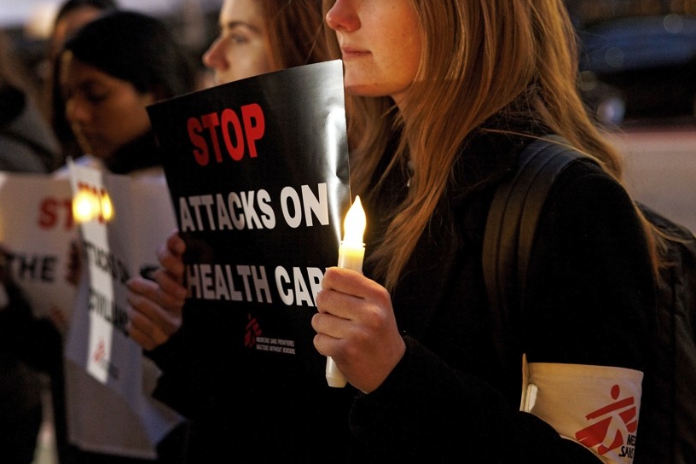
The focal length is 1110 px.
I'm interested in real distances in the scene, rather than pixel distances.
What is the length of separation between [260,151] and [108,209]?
2.89 feet

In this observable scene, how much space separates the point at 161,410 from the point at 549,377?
1.40m

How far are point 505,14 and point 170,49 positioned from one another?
157 centimetres

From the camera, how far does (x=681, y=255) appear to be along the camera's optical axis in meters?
1.94

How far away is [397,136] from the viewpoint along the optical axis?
7.47 feet

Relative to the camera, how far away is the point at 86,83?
3.08 m

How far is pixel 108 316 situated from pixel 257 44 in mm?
770

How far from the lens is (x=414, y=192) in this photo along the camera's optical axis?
6.40 ft

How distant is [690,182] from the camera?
43.8 ft

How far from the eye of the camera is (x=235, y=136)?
1956 millimetres

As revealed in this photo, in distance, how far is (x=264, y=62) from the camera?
2638 millimetres

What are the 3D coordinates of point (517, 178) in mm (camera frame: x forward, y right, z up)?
(1719, 261, 82)

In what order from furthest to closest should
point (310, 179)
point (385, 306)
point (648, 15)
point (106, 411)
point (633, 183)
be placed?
point (648, 15), point (106, 411), point (633, 183), point (310, 179), point (385, 306)

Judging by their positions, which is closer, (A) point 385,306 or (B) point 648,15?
(A) point 385,306

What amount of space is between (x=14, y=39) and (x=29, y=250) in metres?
17.6

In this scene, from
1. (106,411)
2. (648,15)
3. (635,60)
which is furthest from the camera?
(648,15)

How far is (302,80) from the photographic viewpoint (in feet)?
5.82

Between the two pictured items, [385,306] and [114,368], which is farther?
[114,368]

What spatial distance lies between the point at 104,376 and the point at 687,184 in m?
11.5

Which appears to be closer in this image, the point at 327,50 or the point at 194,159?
the point at 194,159

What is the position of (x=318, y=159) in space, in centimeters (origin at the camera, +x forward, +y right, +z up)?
(178, -5, 12)

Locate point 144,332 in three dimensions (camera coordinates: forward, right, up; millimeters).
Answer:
(2330, -429, -212)

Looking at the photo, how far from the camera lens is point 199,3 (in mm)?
23119
